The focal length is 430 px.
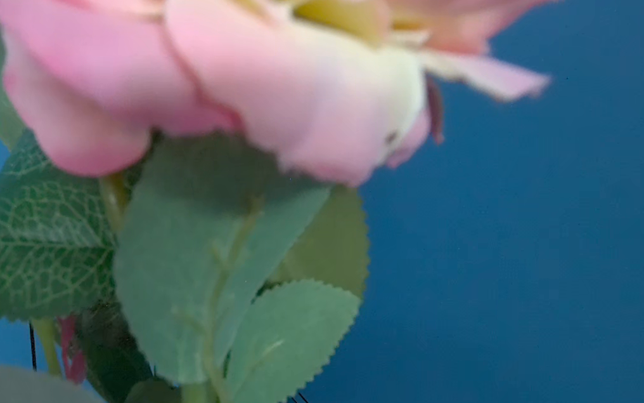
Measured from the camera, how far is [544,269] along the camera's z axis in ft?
0.825

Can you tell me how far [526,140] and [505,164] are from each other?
0.046ft

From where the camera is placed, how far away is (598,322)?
0.777 ft

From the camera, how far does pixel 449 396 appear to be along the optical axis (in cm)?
29.1

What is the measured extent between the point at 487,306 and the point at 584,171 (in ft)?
0.261

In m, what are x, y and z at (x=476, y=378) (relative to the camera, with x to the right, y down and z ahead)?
(0.086, 0.098, 0.278)

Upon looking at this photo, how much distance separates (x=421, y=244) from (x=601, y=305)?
0.093m

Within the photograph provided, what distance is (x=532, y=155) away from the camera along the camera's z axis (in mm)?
254

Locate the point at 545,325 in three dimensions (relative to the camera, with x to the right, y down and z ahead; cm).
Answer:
(10.8, 6.1, 25.2)

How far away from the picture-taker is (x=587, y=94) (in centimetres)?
23.8

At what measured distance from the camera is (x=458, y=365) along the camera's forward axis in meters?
0.286

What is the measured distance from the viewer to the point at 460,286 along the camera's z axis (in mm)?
284

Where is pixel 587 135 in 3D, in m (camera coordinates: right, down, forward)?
(0.114, -0.026, 0.238)

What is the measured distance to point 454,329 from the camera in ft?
0.942

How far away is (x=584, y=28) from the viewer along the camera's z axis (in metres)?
0.238
